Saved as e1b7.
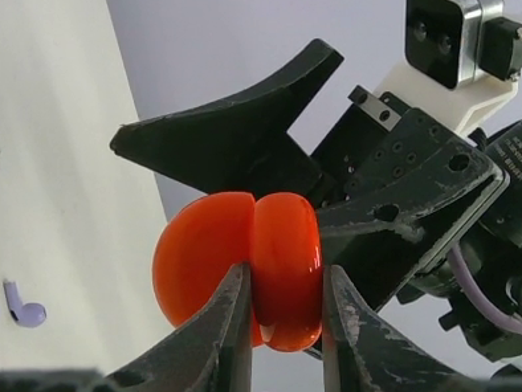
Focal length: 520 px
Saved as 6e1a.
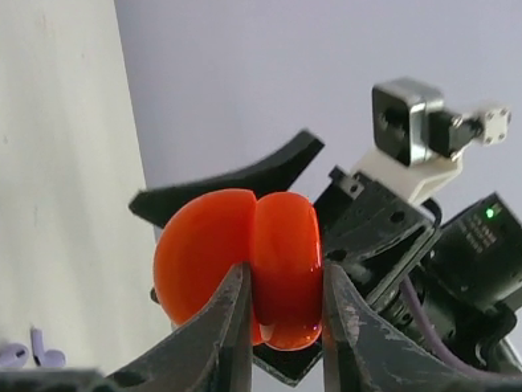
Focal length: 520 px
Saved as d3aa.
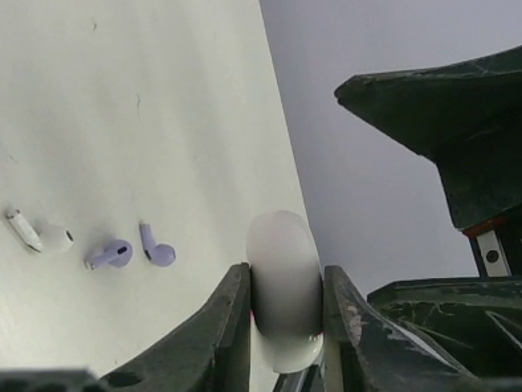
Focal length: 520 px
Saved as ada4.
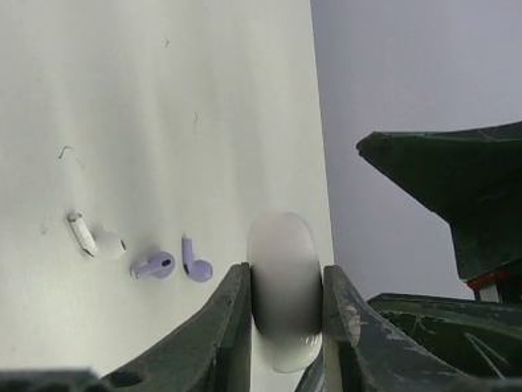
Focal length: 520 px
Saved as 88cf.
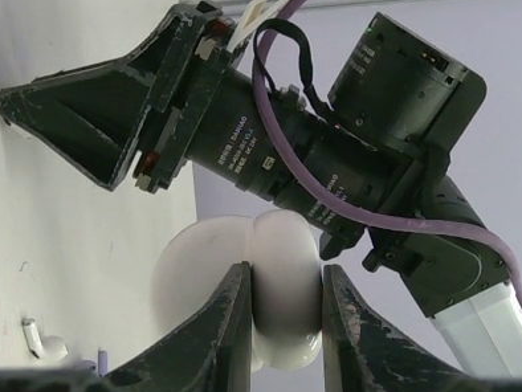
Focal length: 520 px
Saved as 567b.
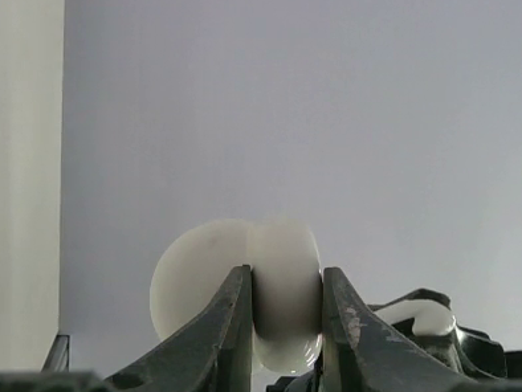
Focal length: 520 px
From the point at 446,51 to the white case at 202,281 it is 29.1 in.
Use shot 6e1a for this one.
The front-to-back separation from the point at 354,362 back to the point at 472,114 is 7.4 in.
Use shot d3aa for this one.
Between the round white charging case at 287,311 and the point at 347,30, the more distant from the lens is the point at 347,30.
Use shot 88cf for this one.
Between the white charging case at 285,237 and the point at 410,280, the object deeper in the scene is the point at 410,280.
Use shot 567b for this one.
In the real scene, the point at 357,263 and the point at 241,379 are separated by 31.2 in, point to point.
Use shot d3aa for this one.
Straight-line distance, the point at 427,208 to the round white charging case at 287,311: 26.4 in.
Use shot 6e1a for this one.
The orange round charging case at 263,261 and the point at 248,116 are 26.8 in apart.
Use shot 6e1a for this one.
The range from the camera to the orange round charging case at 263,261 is 5.4 in.
